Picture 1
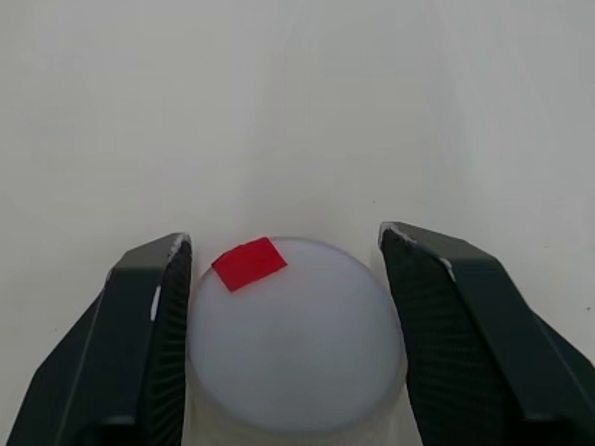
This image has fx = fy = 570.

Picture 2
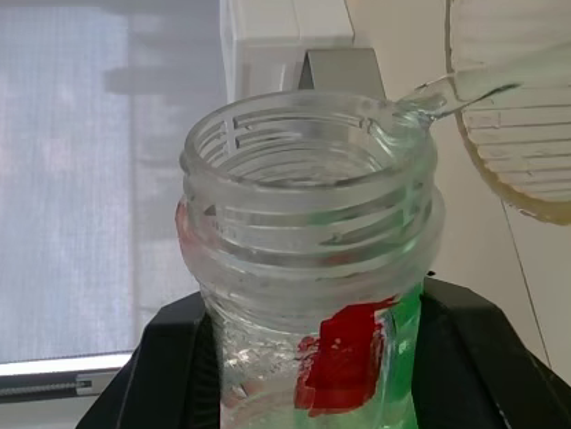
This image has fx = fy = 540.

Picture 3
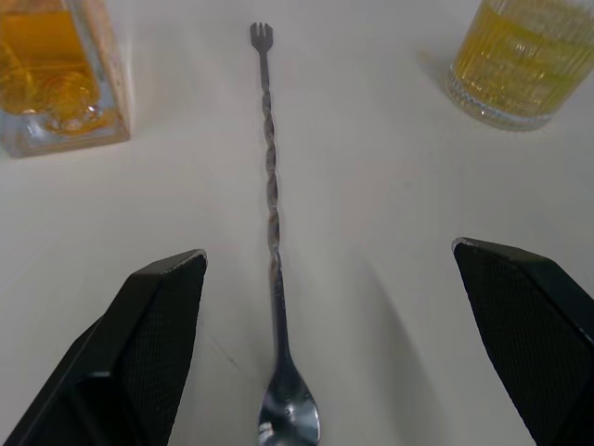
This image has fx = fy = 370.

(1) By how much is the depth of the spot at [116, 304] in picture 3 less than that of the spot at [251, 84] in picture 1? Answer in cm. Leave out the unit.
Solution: 7.1
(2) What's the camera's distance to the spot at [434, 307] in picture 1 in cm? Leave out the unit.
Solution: 8.1
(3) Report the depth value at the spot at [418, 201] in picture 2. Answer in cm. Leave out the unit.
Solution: 7.1
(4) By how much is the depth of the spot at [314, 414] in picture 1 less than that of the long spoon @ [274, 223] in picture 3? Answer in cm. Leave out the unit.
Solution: 8.4
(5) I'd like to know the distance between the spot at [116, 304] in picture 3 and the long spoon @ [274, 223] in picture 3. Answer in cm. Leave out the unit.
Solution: 9.8
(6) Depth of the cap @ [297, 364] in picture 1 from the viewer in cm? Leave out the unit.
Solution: 8.1
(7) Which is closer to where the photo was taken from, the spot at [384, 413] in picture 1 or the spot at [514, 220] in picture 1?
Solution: spot at [384, 413] in picture 1
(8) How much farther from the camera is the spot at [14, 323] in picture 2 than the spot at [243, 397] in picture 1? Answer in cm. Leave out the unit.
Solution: 64.6
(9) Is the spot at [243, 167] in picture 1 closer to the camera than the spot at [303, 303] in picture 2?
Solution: no
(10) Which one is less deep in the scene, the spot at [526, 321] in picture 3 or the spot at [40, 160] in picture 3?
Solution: spot at [526, 321] in picture 3
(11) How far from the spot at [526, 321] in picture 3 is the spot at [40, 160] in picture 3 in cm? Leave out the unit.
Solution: 20.4
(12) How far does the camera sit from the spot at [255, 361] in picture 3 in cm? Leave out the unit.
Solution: 12.7
